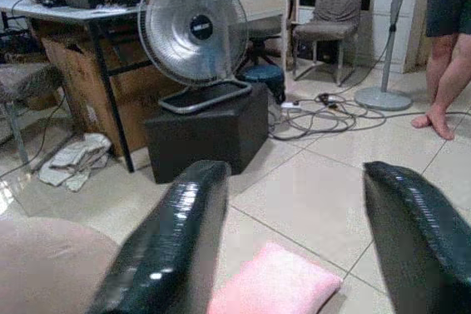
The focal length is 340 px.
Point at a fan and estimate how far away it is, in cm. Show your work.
Location: (193, 24)
Opposite edges: (146, 52), (246, 22)
Span in the image = sqrt((246 - 146)**2 + (52 - 22)**2) = 104 px
Real span ~ 41.5 cm
Distance from the camera = focal length * real span / span in the image = 340 * 41.5 / 104 = 135.7 cm
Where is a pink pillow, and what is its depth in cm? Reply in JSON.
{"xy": [270, 302], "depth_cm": 81.4}
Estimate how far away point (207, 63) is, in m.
1.332
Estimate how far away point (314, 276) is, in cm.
89.0
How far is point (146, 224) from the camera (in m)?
0.066
